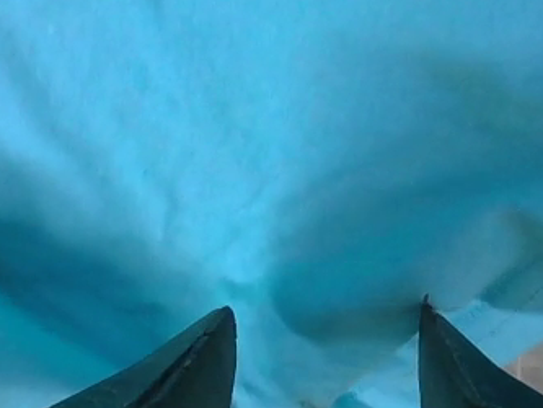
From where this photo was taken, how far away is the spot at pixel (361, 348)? 0.165 metres
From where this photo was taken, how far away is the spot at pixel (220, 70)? 0.141 metres
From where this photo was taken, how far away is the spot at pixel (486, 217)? 0.139 metres
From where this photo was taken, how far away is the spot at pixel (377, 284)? 0.153 metres
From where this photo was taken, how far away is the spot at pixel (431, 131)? 0.134 metres
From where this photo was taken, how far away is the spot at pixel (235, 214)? 0.160 metres
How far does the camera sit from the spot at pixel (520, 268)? 0.144 metres
